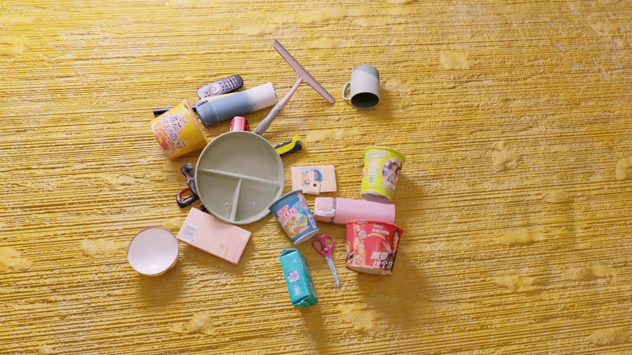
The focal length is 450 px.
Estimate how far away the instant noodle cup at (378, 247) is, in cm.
105.7
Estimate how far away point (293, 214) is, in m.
1.050
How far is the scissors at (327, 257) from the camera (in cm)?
109.5
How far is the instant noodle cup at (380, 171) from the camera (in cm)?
116.1
